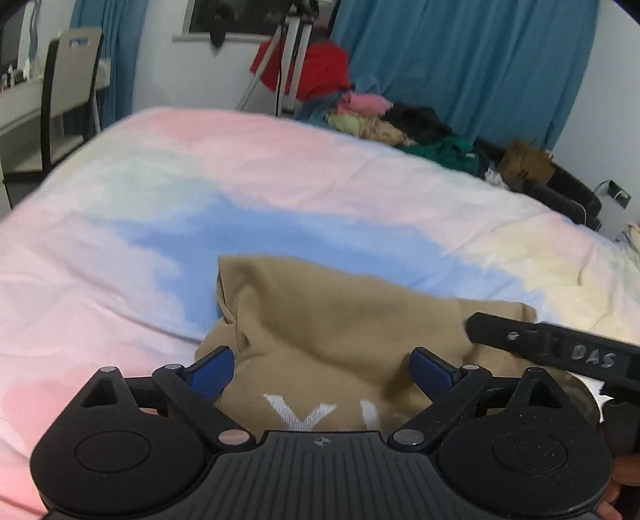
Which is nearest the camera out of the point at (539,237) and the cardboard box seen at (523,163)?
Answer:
the point at (539,237)
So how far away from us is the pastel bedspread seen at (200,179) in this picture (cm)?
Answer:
about 29.3 centimetres
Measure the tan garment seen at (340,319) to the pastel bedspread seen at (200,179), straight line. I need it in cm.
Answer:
about 24.2 centimetres
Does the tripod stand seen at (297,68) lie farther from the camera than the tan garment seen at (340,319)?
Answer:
yes
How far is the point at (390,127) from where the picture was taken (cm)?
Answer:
about 110.3 centimetres
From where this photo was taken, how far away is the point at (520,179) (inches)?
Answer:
about 52.1 inches
